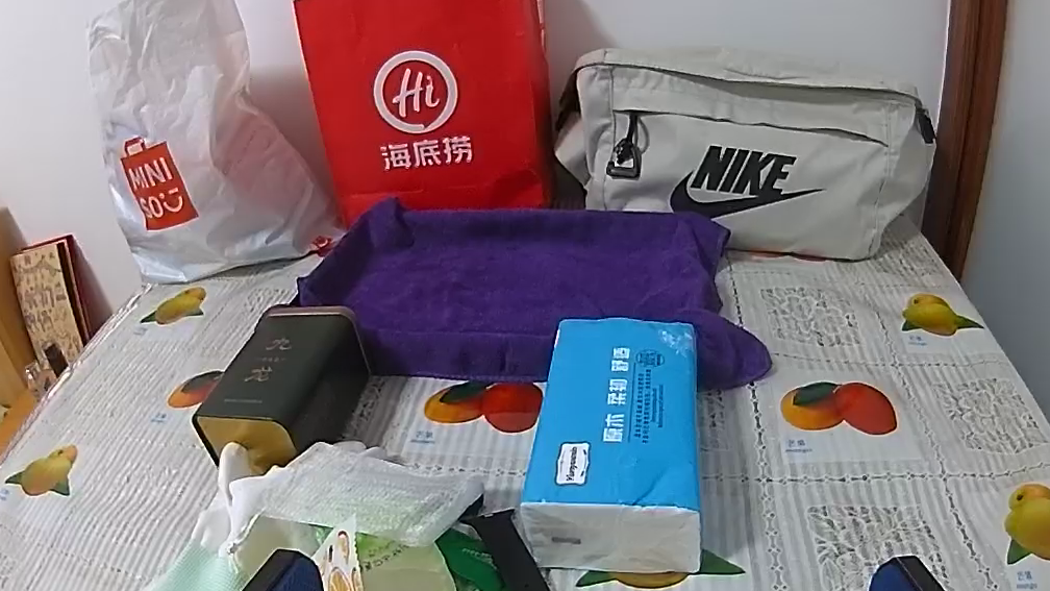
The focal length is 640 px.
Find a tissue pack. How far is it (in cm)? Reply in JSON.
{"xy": [609, 499], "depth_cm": 30.0}
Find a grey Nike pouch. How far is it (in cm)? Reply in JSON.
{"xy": [800, 155], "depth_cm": 54.4}
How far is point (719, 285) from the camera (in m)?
0.55
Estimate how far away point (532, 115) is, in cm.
58.2
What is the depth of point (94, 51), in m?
0.42
